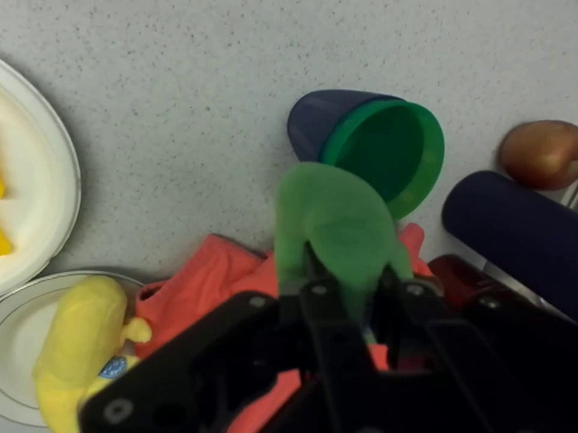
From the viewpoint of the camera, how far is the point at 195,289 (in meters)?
0.335

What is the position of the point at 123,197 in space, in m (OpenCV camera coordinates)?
(-0.119, -0.014, 0.309)

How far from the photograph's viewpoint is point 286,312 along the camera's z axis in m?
0.125

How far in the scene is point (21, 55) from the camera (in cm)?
24.6

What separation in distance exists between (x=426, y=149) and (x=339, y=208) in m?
0.142

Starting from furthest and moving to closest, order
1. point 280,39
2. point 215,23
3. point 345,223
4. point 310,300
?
point 280,39 → point 215,23 → point 345,223 → point 310,300

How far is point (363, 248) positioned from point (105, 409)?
0.325ft

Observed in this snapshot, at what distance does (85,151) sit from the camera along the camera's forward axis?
28.4 cm

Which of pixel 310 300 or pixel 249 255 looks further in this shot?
pixel 249 255

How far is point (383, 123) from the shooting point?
0.298 meters

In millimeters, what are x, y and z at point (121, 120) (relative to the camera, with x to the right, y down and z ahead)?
(-110, -64, 285)

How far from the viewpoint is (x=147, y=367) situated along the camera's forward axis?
0.093 m

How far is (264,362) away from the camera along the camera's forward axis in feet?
0.399

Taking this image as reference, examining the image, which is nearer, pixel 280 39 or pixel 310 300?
pixel 310 300

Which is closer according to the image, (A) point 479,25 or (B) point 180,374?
(B) point 180,374

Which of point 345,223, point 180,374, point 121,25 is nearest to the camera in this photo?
point 180,374

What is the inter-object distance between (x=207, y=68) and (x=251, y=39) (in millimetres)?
35

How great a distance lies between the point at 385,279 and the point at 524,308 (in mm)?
37

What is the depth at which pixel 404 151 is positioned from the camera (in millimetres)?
299

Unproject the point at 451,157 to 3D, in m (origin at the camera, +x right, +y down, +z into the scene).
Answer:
(0.146, -0.053, 0.413)

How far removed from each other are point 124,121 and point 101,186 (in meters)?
0.050

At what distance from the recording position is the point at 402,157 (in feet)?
0.986

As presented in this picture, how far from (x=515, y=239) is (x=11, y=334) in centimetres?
39.9
